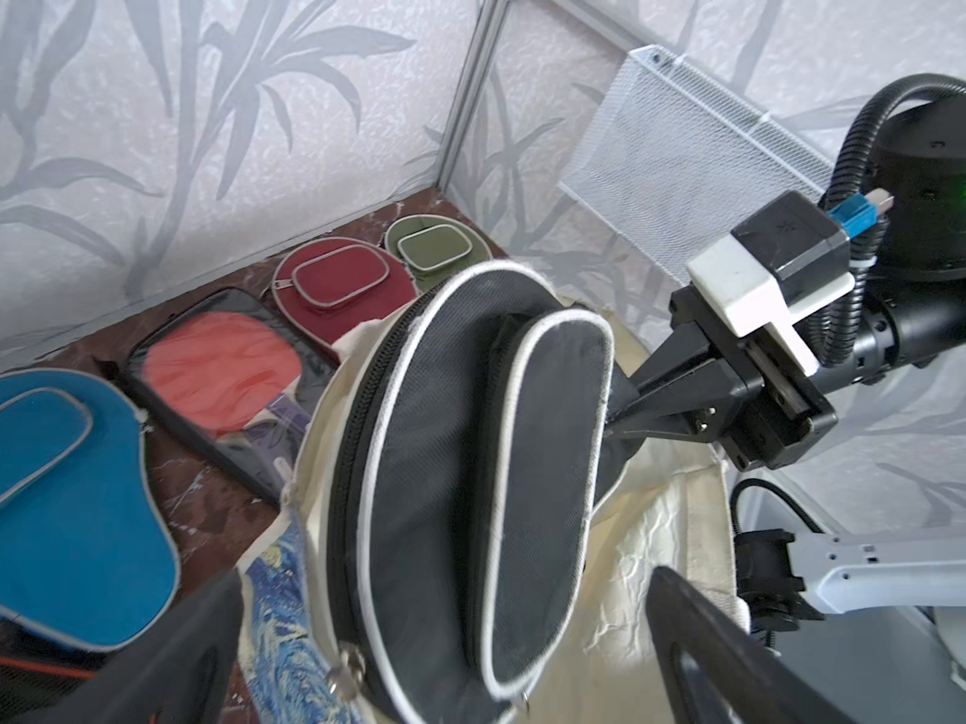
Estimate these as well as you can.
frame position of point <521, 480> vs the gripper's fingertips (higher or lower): higher
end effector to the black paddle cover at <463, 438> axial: 5.3 centimeters
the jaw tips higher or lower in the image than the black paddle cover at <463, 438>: lower
